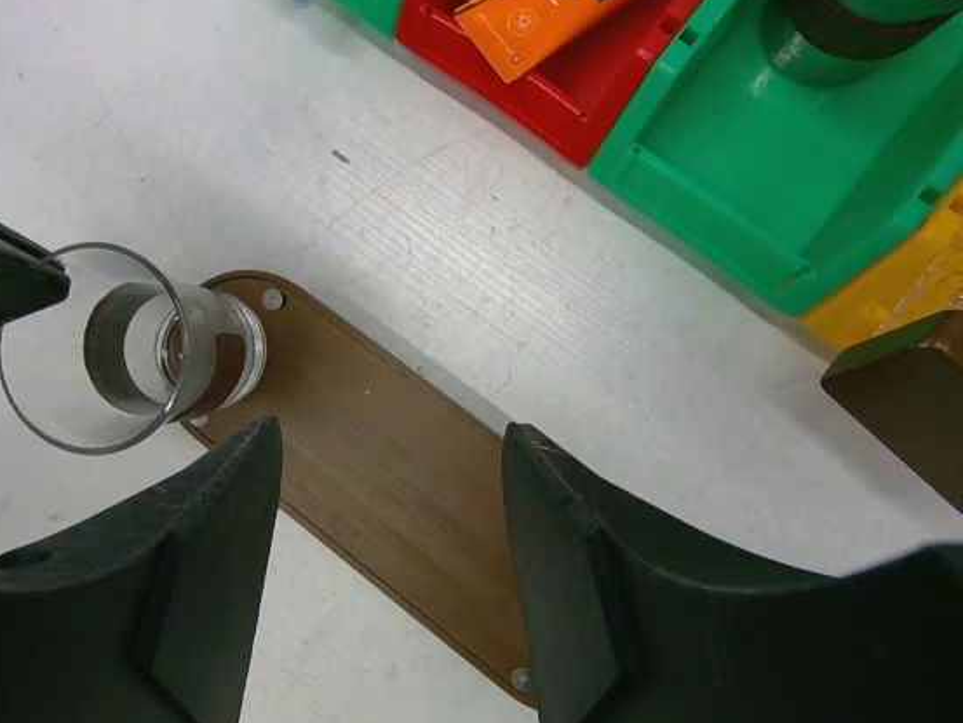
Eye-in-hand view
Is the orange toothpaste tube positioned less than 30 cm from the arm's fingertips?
yep

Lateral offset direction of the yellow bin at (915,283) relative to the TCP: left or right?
To center on the yellow bin, the arm must translate right.

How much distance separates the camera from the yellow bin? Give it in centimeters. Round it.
From the viewpoint of this photo, the yellow bin is 28 cm away.

